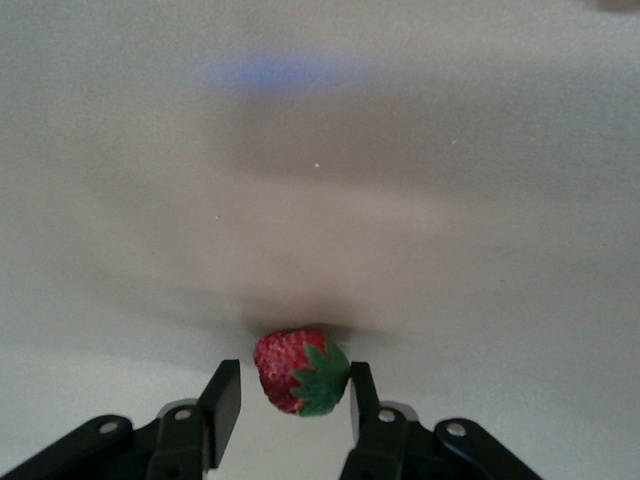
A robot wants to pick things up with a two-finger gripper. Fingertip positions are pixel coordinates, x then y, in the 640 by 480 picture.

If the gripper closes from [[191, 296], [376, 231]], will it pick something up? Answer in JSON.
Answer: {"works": false, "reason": "misses"}

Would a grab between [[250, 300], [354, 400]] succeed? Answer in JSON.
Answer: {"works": true}

